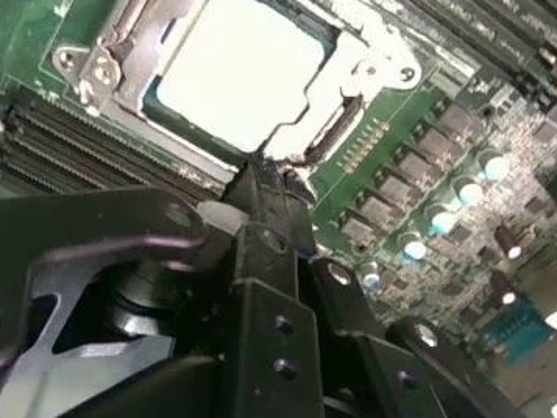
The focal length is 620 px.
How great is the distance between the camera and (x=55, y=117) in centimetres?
20.2

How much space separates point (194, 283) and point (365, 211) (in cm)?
12.4

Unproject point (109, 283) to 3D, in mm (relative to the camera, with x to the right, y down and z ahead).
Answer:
(-29, 13, 104)

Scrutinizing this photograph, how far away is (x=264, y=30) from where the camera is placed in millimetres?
187

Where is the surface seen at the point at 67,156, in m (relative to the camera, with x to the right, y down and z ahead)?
(-0.073, -0.018, 0.210)

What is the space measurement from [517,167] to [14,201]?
18.4cm

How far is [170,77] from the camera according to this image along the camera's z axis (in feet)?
0.631

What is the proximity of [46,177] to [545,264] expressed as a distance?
0.618ft

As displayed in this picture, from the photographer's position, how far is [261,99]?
0.198 m

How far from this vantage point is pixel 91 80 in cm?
19.5

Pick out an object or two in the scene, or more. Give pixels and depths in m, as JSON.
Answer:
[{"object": "cpu cover", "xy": [136, 8], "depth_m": 0.183}]

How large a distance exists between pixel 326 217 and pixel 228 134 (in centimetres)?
5.2

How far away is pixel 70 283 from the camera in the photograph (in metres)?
0.090

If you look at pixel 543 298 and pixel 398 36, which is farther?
pixel 543 298

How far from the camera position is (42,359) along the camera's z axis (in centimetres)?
9.0

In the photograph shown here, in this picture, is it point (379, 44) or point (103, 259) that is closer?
point (103, 259)

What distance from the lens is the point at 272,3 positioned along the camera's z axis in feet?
0.614

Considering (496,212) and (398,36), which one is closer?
(398,36)
